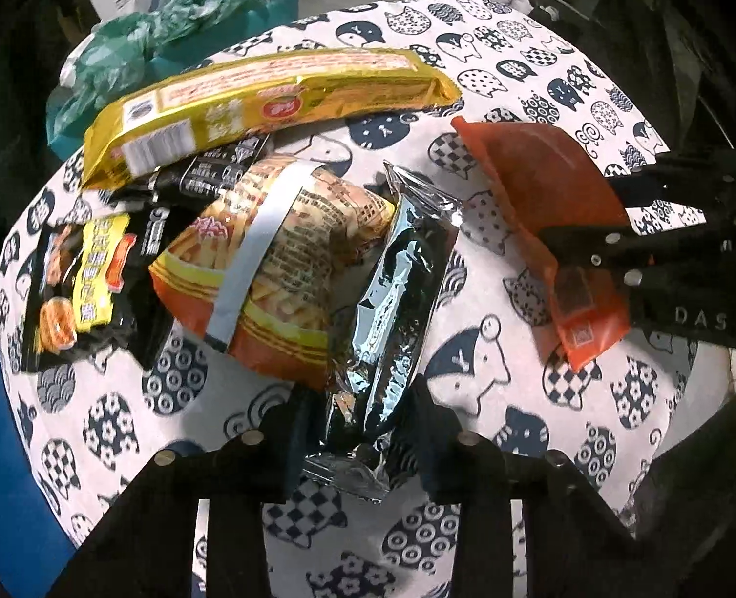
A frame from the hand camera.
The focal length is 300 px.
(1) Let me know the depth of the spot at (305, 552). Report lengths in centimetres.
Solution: It's 10 centimetres away.
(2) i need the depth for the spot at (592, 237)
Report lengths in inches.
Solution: Depth: 4 inches.
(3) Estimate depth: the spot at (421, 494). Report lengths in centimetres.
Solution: I'd estimate 11 centimetres.
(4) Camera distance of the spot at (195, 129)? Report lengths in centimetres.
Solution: 10 centimetres or so.
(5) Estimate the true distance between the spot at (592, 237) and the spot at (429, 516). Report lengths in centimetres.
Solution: I get 14 centimetres.
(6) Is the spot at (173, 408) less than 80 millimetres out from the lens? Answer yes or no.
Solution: No.
